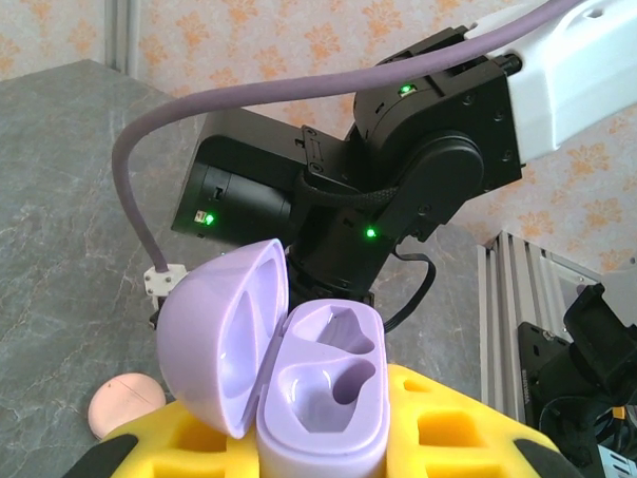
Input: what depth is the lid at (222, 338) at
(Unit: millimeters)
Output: about 57mm
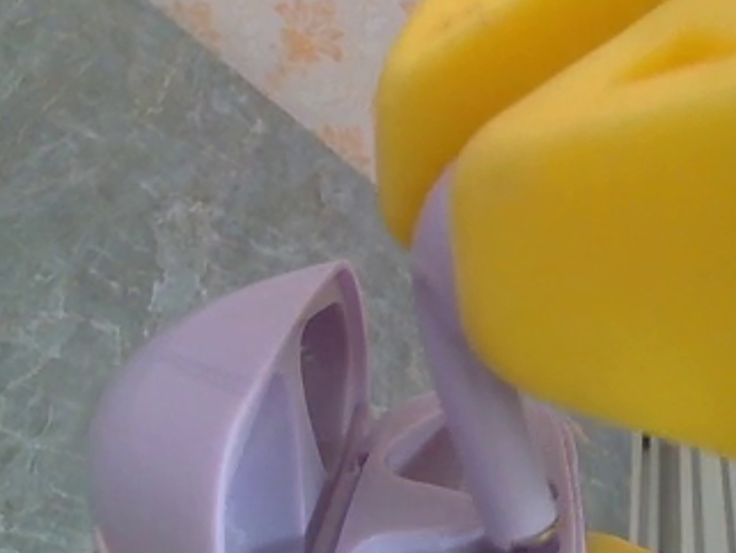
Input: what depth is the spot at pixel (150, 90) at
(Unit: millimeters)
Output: about 534mm
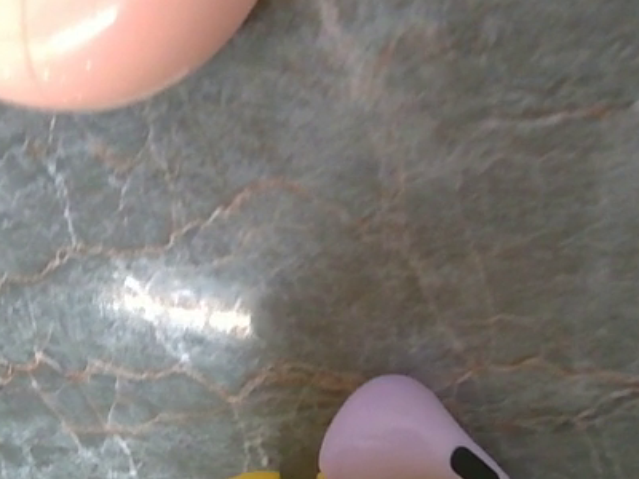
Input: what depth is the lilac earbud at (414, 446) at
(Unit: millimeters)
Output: about 73mm
